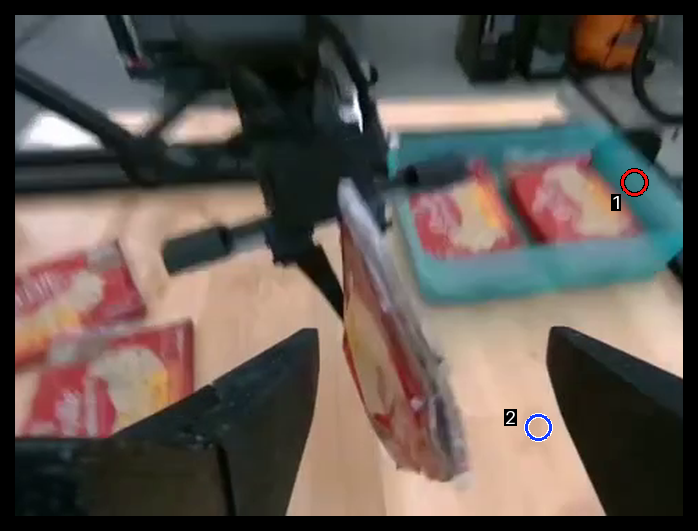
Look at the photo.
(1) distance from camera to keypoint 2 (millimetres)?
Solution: 311
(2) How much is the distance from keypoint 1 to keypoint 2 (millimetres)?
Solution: 279
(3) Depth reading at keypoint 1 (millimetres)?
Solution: 429
